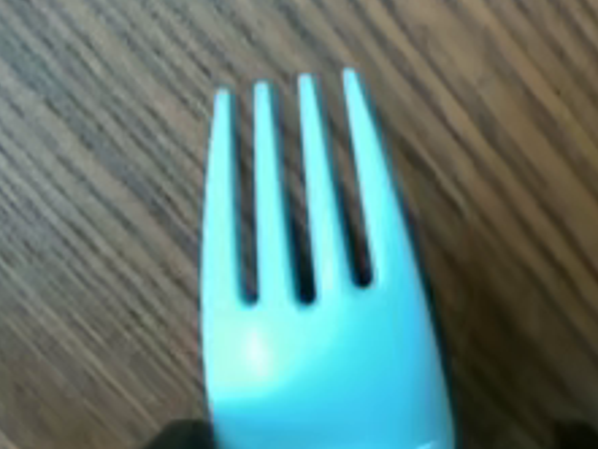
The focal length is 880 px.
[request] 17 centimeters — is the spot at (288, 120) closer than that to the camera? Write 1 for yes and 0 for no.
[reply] 1
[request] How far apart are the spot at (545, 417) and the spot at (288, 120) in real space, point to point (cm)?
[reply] Just about 4.6 centimeters.
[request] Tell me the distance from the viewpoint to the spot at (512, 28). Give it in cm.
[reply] 9.6 centimeters from the camera.
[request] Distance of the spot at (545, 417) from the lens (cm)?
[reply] Estimated at 10.3 centimeters.
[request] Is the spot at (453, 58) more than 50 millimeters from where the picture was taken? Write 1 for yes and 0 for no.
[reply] 1
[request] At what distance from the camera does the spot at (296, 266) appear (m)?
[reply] The camera is 0.101 meters from the spot at (296, 266).
